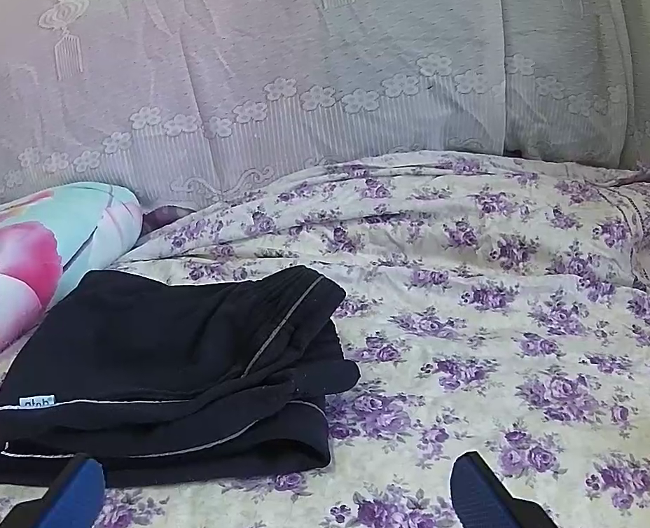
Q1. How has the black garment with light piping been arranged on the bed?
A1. Folded up

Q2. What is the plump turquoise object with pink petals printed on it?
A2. It is a pillow.

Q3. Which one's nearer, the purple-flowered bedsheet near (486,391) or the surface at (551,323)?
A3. purple-flowered bedsheet near (486,391)

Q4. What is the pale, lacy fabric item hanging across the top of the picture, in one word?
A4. Curtain

